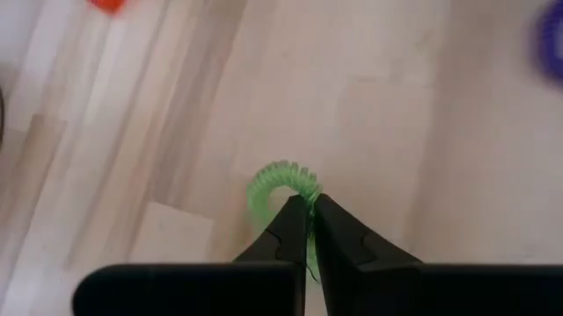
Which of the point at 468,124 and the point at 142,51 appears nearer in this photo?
the point at 468,124

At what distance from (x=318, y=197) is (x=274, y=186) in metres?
0.044

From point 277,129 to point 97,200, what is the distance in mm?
113

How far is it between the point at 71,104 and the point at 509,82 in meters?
0.244

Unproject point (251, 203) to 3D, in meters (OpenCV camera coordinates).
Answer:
(-0.017, 0.021, 0.144)

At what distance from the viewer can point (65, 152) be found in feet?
0.564

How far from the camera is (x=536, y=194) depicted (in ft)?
0.410

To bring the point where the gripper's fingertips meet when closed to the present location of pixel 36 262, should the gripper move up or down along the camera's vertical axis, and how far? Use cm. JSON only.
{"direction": "down", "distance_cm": 4.1}

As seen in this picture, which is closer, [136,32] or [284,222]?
[284,222]

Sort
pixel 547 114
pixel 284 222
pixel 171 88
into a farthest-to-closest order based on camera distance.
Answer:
1. pixel 171 88
2. pixel 547 114
3. pixel 284 222

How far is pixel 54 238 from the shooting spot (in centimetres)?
16.5

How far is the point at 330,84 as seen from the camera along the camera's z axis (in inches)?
5.85

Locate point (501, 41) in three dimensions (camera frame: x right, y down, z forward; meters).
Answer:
(0.106, -0.058, 0.137)

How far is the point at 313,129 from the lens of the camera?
14.7 centimetres

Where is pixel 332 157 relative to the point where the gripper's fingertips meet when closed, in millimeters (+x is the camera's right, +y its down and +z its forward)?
(14, -21, 33)

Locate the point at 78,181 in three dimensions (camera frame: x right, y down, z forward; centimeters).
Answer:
(-12.2, 1.2, 16.7)

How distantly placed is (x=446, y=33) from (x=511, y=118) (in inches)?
2.02

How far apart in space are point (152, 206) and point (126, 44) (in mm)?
103

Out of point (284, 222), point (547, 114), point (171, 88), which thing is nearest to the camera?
point (284, 222)

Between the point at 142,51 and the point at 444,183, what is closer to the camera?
the point at 444,183

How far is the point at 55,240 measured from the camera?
164mm

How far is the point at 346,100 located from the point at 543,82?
0.090 meters

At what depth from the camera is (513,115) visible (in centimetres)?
13.1

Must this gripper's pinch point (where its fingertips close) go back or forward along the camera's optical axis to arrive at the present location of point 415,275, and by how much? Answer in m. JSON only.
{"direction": "back", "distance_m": 0.073}

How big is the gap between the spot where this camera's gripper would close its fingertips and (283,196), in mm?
37

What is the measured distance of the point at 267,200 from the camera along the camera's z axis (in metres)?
0.144

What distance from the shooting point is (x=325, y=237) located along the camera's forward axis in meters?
0.079
